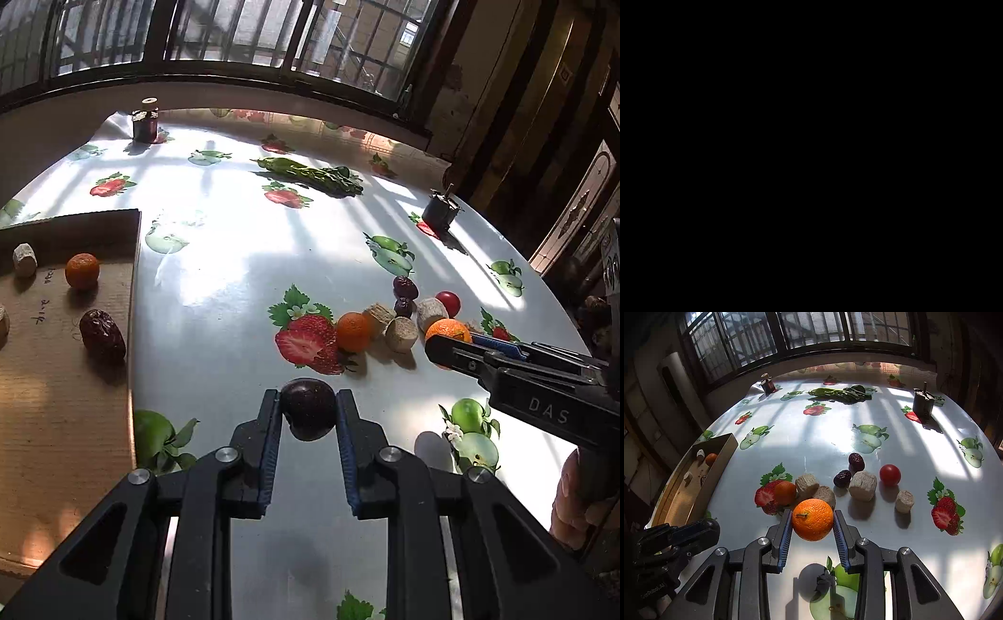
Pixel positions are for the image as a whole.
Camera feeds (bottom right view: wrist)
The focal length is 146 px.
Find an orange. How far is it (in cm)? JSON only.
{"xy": [813, 519], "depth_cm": 10.6}
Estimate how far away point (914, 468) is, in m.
0.190
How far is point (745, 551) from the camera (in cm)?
6.9
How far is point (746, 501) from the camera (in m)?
0.219
